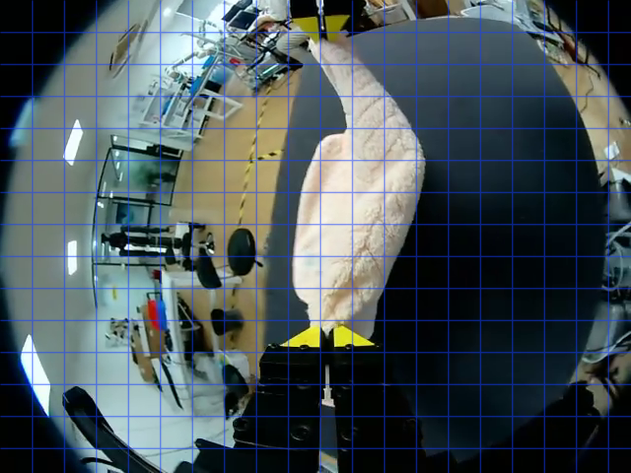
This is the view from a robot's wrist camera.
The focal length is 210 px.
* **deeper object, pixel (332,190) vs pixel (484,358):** pixel (332,190)
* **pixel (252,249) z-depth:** 46.8 inches
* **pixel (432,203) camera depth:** 10.8 inches
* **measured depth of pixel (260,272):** 64.2 inches
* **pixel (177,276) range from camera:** 57.0 inches
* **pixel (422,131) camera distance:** 11.1 inches
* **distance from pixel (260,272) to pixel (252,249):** 19.4 inches
